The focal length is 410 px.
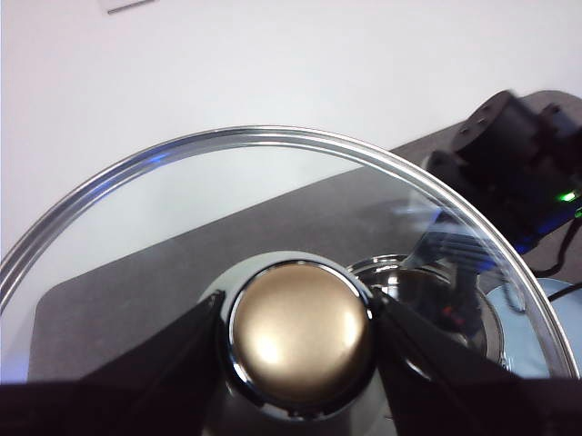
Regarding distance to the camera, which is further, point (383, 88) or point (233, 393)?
point (383, 88)

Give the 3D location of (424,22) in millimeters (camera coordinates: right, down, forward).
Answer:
(278, -431, 911)

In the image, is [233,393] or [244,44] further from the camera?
[244,44]

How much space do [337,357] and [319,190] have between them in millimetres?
885

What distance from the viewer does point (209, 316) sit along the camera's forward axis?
0.372ft

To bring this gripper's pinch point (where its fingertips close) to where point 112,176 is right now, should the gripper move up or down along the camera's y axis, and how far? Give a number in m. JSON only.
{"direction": "up", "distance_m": 0.045}

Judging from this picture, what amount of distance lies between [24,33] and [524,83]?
1.16m

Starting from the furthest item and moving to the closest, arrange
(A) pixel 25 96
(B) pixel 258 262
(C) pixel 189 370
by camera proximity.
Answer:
(A) pixel 25 96 > (B) pixel 258 262 > (C) pixel 189 370

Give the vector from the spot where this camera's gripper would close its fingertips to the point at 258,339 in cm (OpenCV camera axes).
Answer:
(-1.0, 0.5, -2.4)

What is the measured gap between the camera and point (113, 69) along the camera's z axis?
739 mm

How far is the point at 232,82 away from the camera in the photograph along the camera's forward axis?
2.719 feet

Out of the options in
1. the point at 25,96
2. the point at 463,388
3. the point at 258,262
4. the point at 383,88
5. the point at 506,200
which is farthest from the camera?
the point at 383,88

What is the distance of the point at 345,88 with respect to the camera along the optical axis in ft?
3.06

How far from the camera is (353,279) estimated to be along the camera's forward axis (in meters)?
0.12

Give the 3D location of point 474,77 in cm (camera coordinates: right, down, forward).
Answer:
(44.7, -35.8, 105.2)

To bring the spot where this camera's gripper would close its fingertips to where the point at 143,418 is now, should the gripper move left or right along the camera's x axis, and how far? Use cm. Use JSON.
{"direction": "left", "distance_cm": 3.0}

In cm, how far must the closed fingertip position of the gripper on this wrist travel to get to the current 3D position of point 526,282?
12.0

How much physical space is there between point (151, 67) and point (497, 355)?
0.72 m

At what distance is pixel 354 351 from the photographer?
0.11 metres

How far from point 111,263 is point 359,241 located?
54.9 cm

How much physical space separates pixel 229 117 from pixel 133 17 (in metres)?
0.25

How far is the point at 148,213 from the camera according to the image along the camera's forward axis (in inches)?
36.80

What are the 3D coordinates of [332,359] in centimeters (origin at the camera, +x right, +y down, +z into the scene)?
(0.9, 3.7, 10.8)

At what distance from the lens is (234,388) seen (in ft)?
0.36

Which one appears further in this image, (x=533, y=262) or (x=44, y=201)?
(x=44, y=201)

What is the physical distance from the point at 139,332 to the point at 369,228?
1.603 feet

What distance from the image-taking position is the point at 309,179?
3.392 feet
